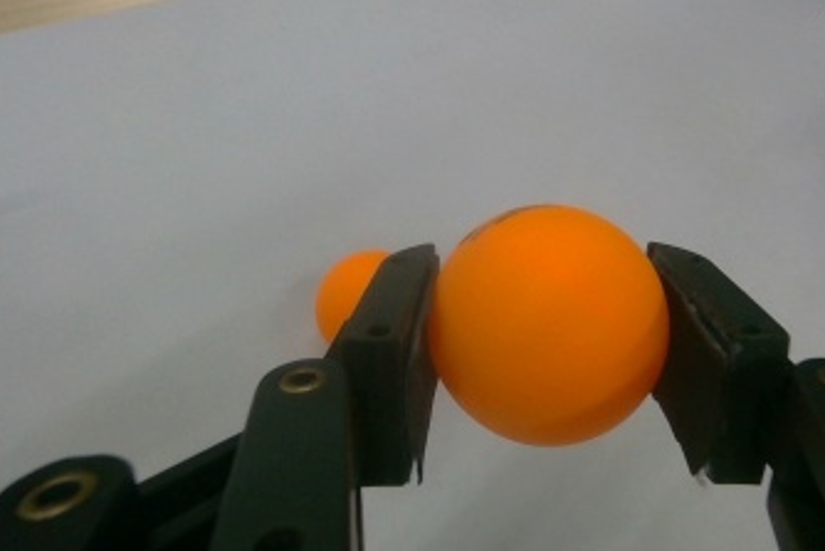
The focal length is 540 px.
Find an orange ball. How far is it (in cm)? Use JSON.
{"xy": [549, 334], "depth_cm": 6.9}
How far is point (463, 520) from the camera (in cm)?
17.4
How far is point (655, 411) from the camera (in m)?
0.21
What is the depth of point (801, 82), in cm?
36.0
